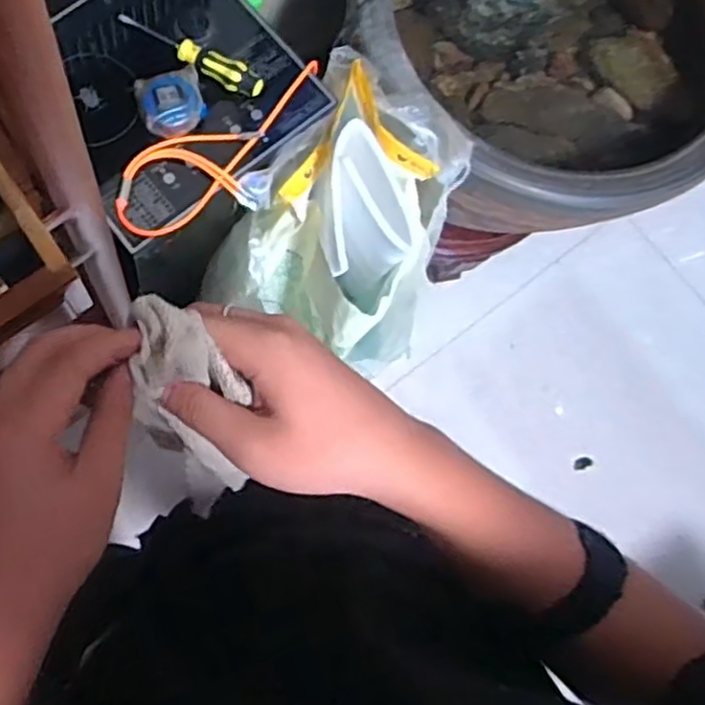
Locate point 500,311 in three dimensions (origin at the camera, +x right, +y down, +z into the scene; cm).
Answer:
(29.5, -10.3, 163.5)

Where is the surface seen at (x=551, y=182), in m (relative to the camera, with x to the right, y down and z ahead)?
(0.253, -0.238, 1.014)

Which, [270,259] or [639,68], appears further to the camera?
[639,68]

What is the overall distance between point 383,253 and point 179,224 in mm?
256

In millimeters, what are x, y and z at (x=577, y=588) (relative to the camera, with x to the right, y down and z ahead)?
(106, 116, 413)

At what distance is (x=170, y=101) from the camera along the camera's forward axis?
30.89 inches

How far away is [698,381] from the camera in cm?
183.5

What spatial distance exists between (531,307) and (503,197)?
2.134 feet

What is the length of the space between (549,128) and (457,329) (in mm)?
565

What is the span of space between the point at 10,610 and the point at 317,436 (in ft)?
0.503

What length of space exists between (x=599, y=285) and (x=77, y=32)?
1.292 meters

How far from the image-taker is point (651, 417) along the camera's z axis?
1823 millimetres

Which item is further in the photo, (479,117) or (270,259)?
(479,117)

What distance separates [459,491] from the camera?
0.376m

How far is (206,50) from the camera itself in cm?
81.2

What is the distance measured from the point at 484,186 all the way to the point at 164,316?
2.543ft

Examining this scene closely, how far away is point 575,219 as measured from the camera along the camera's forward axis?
3.621 feet

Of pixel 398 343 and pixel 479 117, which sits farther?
pixel 479 117

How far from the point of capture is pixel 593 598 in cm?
41.3

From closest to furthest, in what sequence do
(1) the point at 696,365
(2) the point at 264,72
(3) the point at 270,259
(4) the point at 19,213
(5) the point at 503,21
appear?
(4) the point at 19,213
(2) the point at 264,72
(3) the point at 270,259
(5) the point at 503,21
(1) the point at 696,365

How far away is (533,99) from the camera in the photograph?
45.02 inches

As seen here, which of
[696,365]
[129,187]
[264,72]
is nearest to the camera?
[129,187]

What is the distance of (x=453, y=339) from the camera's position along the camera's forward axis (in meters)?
1.653
